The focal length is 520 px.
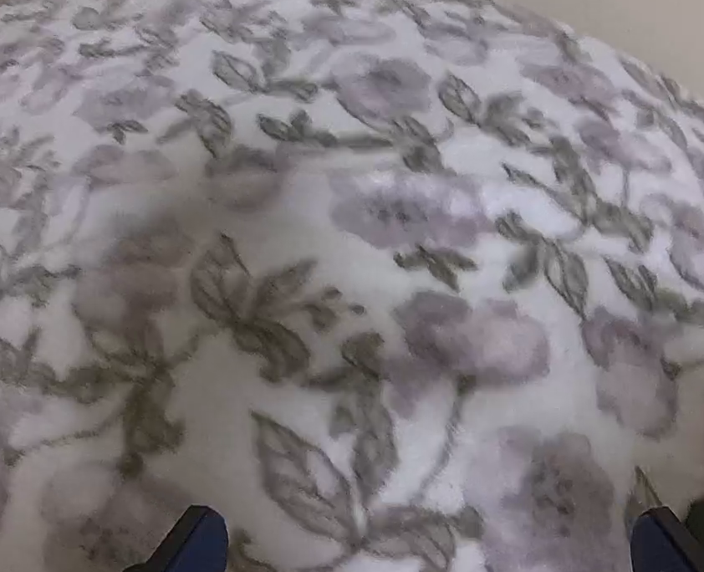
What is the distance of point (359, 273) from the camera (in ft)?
0.743

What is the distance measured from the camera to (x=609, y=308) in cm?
22.0

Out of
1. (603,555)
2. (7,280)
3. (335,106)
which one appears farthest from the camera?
(335,106)

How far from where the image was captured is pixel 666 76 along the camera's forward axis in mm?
356

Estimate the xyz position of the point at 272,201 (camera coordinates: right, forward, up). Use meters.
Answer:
(-0.039, 0.248, 0.041)

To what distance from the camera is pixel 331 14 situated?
1.189 feet

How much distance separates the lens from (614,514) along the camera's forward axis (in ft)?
0.551

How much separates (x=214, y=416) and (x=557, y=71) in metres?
0.322

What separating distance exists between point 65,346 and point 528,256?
0.715 feet

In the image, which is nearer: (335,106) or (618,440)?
(618,440)

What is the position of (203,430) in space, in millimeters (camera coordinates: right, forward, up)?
(-58, 186, -53)

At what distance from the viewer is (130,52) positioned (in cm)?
33.7

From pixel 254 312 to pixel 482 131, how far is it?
169mm

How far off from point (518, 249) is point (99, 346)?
19.7cm

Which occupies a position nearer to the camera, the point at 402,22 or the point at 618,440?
the point at 618,440

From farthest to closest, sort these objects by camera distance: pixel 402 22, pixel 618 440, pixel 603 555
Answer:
pixel 402 22 → pixel 618 440 → pixel 603 555

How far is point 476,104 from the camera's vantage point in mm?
300

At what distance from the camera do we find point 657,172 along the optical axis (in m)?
0.279

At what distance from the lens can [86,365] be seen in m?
0.199

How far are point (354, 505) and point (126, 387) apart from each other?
0.104 metres

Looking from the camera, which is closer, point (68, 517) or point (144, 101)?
point (68, 517)

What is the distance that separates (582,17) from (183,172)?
35.6cm

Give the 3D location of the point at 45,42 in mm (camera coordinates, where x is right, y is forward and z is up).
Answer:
(-279, 364, 227)
